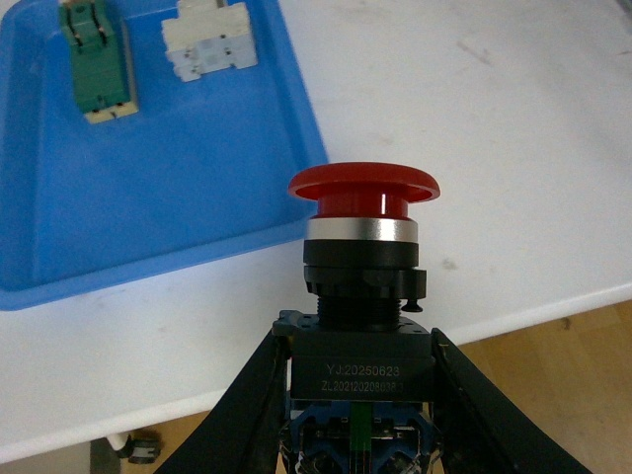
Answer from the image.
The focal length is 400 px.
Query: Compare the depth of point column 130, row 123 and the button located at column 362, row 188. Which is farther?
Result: point column 130, row 123
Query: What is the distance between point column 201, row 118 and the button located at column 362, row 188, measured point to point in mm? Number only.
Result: 299
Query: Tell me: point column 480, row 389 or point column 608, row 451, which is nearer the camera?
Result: point column 480, row 389
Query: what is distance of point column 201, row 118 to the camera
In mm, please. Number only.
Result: 346
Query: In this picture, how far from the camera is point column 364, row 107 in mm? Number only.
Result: 349
